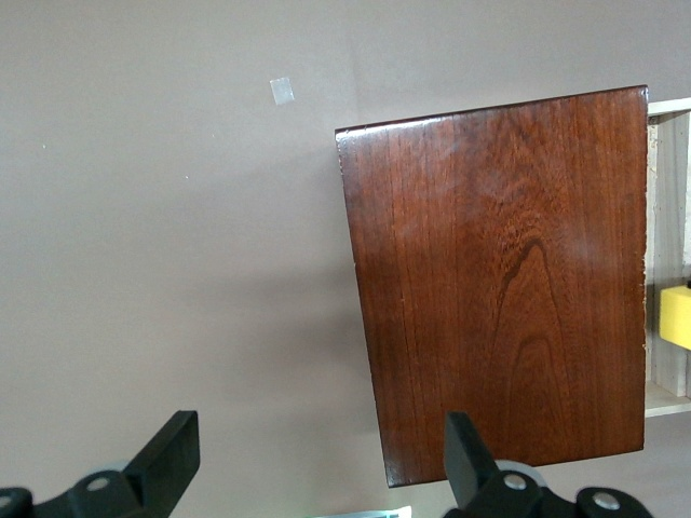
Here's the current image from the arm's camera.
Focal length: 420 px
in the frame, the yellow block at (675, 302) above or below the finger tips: above
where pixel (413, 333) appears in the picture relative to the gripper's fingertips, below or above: above
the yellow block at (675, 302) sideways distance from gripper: right by 35.3 cm
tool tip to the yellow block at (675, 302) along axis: 27.3 cm
